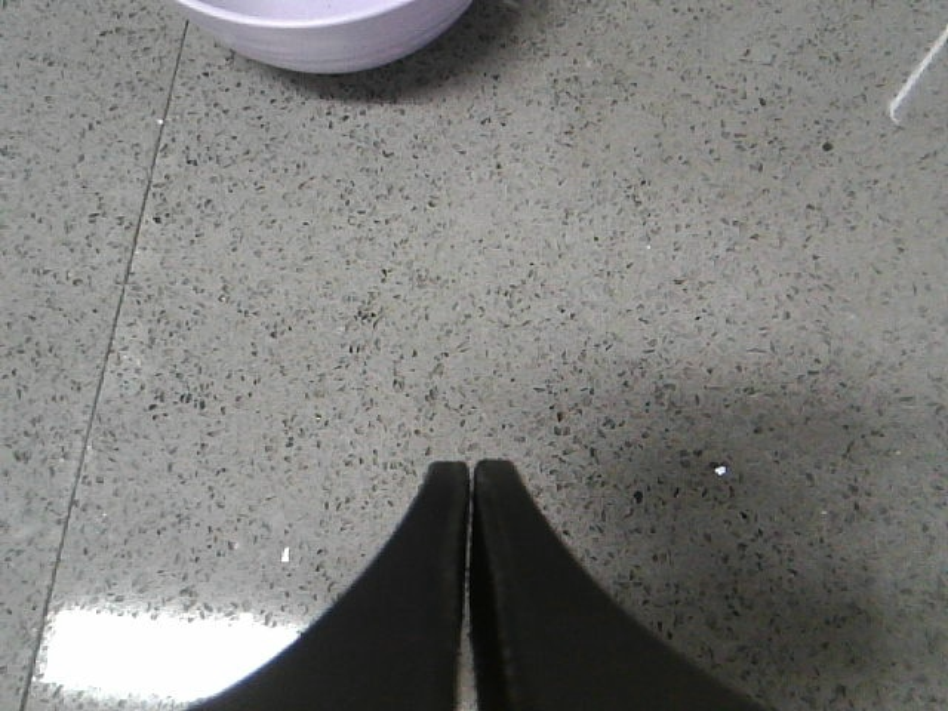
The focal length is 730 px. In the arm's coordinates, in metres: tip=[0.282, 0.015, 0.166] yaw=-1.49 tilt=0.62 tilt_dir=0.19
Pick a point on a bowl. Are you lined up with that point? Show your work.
Bowl: pixel (304, 36)
Where the gripper would land, going straight down: (493, 515)
Offset right in the image ≈ -0.055 m
Offset up in the image ≈ 0.136 m
Image right, in the arm's axes = (cos(yaw), sin(yaw)) = (cos(-1.49), sin(-1.49)) = (0.081, -0.997)
Image up, in the arm's axes = (-sin(yaw), cos(yaw)) = (0.997, 0.081)
Move = offset right × image right + offset up × image up = -0.055 × (0.081, -0.997) + 0.136 × (0.997, 0.081) = (0.131, 0.066) m
New position = tip + move = (0.282, 0.015) + (0.131, 0.066) = (0.413, 0.081) m
Distance to move = √(0.131² + 0.066²) = 0.147 m
Lined up (within 0.02 m)? 0.147 ≥ 0.02, so no
